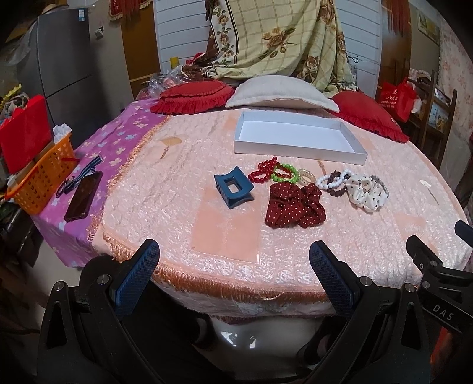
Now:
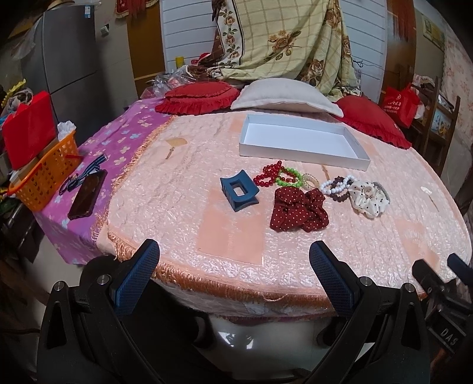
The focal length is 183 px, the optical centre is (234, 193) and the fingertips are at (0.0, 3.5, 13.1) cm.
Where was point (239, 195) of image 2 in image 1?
[233, 192]
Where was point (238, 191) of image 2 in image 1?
[233, 188]
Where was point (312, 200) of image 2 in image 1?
[308, 195]
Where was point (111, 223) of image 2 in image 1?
[106, 223]
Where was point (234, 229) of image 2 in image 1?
[228, 226]
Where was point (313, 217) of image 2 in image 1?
[310, 212]
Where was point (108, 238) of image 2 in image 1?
[103, 239]
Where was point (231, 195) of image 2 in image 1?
[226, 193]
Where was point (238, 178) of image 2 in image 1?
[233, 175]
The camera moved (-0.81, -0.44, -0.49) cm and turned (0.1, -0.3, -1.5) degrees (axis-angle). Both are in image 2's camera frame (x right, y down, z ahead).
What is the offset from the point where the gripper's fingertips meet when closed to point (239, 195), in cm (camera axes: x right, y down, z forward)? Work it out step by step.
Same point in image 1: (233, 192)
Lens distortion: small
With the camera's turn undone = (233, 192) rotated by (-0.1, 0.3, 1.5) degrees = (234, 192)
Parallax in x = 234 − 239 = -5 px, too small to triangulate
Depth ≈ 32.5 cm
Right of the camera = (x − centre x) × depth / focal length = (239 − 234) × 32.5 / 183 = 0.9 cm
Down from the camera = (y − centre y) × depth / focal length = (195 − 193) × 32.5 / 183 = 0.4 cm
From the fingertips = (right, down, depth) − fingertips = (0.9, 0.4, 32.5) − (0.0, 3.5, 13.1) = (0.9, -3.1, 19.4) cm
Between the fingers? no
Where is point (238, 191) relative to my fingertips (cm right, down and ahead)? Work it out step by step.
Same point in image 1: (233, 188)
Lens distortion: small
With the camera's turn undone = (233, 188) rotated by (-0.1, 0.3, 1.5) degrees = (234, 188)
Parallax in x = 234 − 238 = -4 px, too small to triangulate
Depth ≈ 33.0 cm
Right of the camera = (x − centre x) × depth / focal length = (238 − 234) × 33.0 / 183 = 0.7 cm
Down from the camera = (y − centre y) × depth / focal length = (191 − 193) × 33.0 / 183 = -0.4 cm
From the fingertips = (right, down, depth) − fingertips = (0.7, -0.4, 33.0) − (0.0, 3.5, 13.1) = (0.7, -3.9, 19.9) cm
Between the fingers? no
